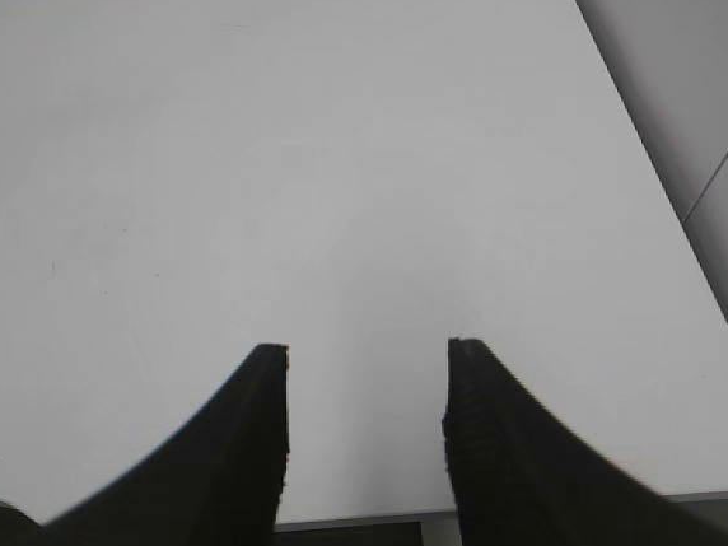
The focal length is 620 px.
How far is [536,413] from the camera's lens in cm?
9.1

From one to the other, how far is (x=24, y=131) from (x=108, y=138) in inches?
2.63

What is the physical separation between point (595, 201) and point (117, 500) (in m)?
0.445

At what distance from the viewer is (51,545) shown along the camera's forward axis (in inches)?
2.48

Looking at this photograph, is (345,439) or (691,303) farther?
(691,303)

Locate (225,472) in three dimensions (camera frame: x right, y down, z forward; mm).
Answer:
(-17, 24, 77)

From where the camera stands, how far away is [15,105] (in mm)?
517

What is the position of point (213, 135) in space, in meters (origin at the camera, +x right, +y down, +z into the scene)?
(-0.120, -0.110, 0.499)

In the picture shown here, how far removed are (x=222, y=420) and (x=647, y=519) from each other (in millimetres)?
55

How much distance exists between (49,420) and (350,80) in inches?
13.74

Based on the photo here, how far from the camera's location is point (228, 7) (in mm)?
600

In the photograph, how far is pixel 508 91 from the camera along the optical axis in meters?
0.534

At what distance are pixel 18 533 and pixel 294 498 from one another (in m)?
0.140

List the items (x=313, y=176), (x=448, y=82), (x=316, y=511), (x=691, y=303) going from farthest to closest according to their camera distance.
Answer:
(x=448, y=82), (x=313, y=176), (x=691, y=303), (x=316, y=511)

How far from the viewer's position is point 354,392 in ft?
1.232

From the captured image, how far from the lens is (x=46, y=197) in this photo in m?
0.461

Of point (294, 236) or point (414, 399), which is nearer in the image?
point (414, 399)

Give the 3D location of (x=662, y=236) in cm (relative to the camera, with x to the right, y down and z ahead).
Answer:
(21.3, -2.6, 44.4)

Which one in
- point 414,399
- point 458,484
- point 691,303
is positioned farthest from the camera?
point 691,303

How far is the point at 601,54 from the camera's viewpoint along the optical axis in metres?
0.616

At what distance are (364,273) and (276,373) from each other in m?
0.320

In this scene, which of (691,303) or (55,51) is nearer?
(691,303)

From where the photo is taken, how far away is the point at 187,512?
6.9cm
